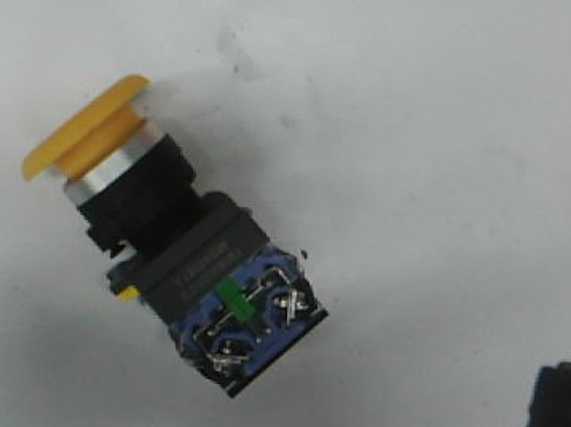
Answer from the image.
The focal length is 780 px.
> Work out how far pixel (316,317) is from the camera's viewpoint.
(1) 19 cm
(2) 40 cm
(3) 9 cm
1
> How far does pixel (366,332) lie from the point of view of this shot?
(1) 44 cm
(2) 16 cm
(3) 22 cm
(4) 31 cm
3
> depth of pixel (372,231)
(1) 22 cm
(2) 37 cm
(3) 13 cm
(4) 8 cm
1
